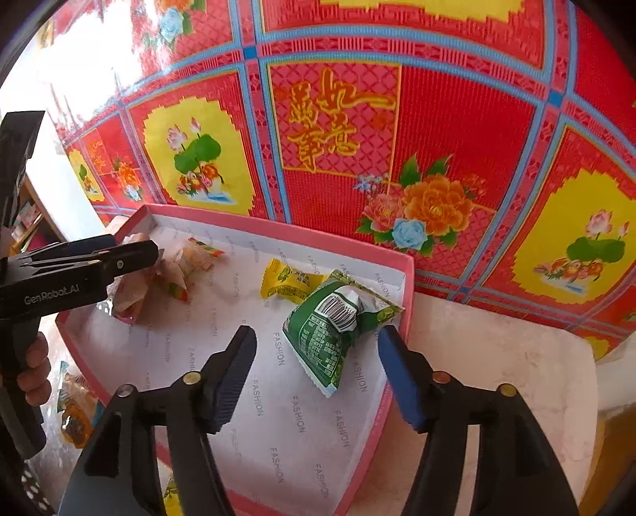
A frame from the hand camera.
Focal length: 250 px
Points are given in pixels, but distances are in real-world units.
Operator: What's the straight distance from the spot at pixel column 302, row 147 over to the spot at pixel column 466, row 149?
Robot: 8.7 cm
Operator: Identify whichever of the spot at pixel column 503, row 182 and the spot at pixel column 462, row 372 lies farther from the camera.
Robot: The spot at pixel column 462, row 372
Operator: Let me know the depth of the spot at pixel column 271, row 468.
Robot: 10.0 cm
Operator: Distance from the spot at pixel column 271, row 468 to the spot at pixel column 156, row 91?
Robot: 25.5 cm
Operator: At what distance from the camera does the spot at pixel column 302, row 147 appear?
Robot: 12.5 cm
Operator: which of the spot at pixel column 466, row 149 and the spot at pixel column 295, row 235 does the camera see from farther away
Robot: The spot at pixel column 295, row 235
